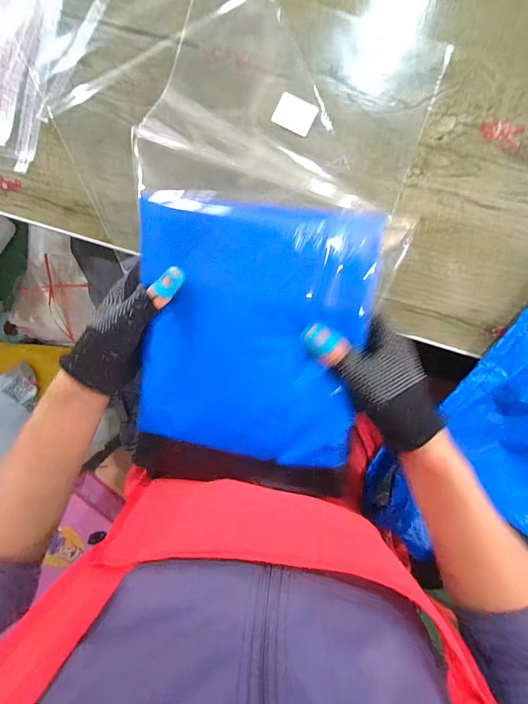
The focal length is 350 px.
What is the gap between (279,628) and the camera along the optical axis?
0.193m

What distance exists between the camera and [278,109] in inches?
13.18

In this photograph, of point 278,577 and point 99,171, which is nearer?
point 278,577

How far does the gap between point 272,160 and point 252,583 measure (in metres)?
0.355

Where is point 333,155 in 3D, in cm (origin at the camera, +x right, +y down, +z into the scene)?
(7.0, -20.0, 34.1)

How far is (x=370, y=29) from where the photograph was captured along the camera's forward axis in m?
0.322

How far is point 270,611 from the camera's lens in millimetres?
199

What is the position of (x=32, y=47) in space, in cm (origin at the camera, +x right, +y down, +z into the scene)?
(-23.8, -31.4, 32.9)

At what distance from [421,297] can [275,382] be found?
184 mm

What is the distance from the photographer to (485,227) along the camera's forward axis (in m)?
0.346

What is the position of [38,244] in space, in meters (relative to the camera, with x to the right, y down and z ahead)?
(-0.523, -0.249, 0.767)

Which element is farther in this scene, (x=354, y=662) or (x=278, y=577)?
(x=278, y=577)

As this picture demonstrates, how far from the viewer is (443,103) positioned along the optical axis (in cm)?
33.1

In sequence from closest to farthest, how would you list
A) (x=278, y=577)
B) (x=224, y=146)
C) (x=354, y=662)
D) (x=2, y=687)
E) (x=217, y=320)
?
(x=2, y=687) → (x=354, y=662) → (x=278, y=577) → (x=217, y=320) → (x=224, y=146)

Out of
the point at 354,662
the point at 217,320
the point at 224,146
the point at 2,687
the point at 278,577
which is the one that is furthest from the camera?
the point at 224,146

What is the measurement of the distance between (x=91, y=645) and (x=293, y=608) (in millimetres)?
103

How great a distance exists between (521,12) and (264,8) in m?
0.246

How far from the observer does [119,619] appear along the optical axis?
7.13 inches

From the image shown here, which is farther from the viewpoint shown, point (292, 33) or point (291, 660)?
point (292, 33)

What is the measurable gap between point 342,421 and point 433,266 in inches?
7.59

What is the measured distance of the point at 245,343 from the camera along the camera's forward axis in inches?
11.80

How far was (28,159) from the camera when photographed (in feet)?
1.138

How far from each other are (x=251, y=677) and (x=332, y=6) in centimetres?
52.1
